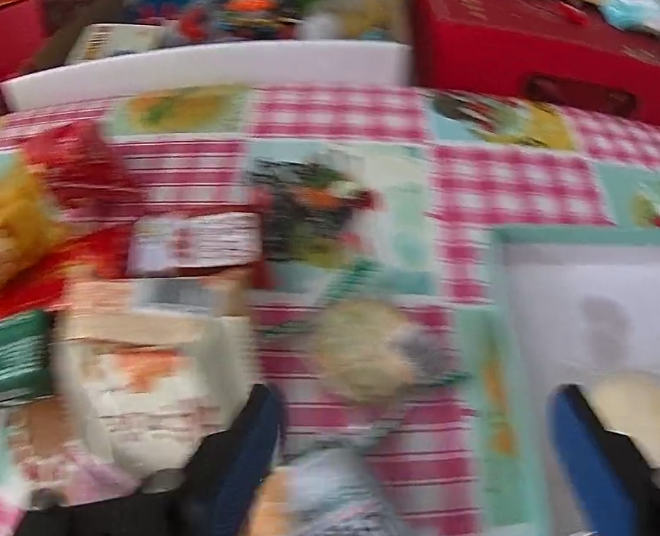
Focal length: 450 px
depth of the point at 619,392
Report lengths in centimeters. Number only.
15.9

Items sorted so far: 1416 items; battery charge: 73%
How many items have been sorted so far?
1416 items

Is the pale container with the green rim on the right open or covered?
It is open at the top, so its pale inside can be seen.

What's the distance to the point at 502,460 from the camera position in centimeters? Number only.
18.0

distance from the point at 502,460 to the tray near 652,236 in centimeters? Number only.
16.9

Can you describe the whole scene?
A table is covered with a cloth of pink-and-white checks and printed food pictures. Several packets are gathered on the left, a round, pale object lies near the middle, and an open container with a green rim is on the right. Behind them are a white-edged box of colourful items and a red case, and blue-and-black gripper jaws reach in from below.

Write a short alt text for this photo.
A blurry view of packaged goods and a round, pale object on a patterned tablecloth, with gripper jaws at the bottom.

